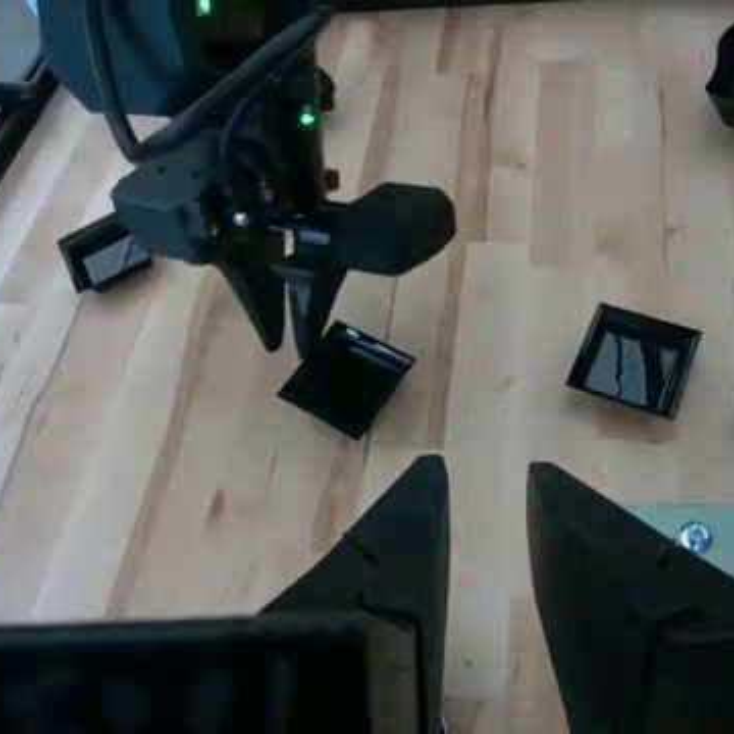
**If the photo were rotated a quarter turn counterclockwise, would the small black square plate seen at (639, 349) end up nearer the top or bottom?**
top

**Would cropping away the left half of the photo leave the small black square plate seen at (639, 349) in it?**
yes

